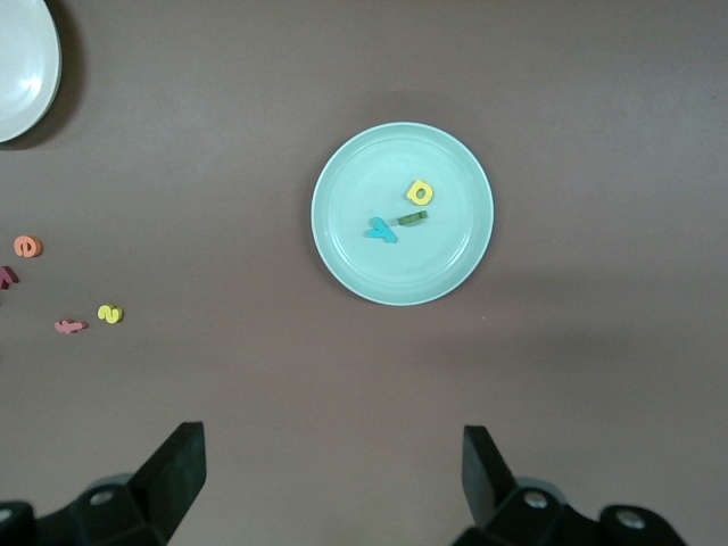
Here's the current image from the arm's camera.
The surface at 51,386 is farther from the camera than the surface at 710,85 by 8.0 centimeters.
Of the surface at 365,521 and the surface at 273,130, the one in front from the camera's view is the surface at 273,130.
